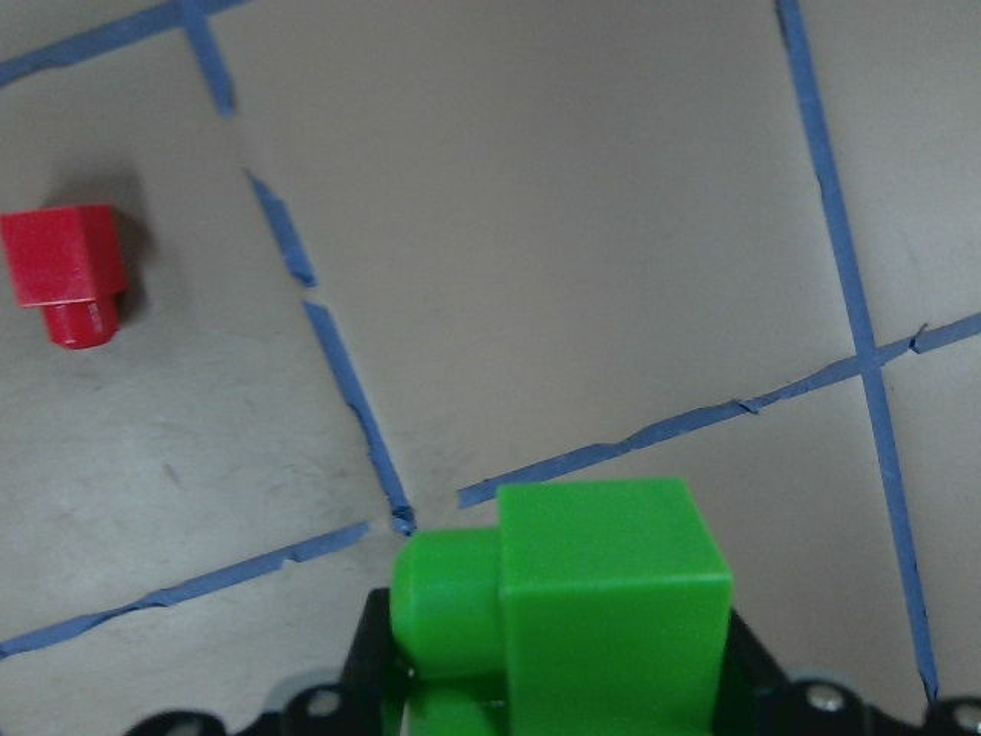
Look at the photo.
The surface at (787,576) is 0 cm above the work surface.
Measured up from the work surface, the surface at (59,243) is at 3 cm.
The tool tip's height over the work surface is 18 cm.
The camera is 32 cm above the work surface.
